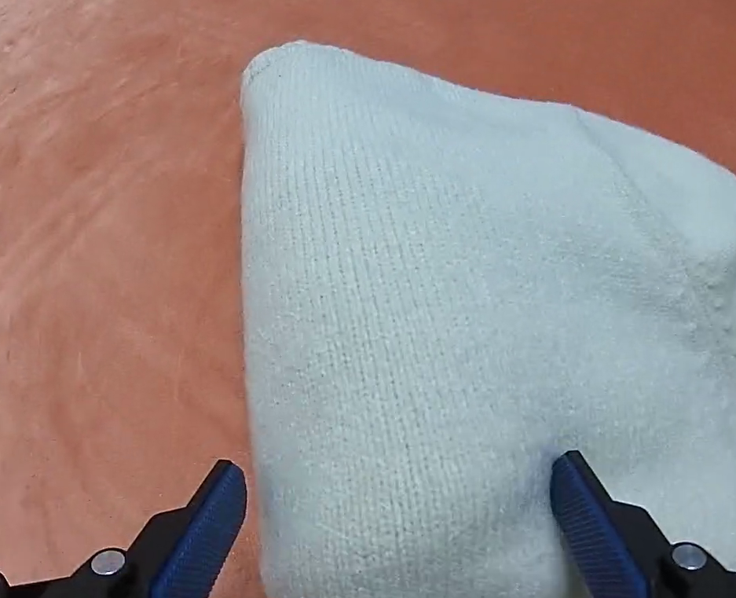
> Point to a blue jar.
I don't see the blue jar anywhere in the frame.
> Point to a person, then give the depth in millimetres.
I don't see any person in this image.
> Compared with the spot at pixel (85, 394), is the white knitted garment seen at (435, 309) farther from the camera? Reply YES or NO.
NO
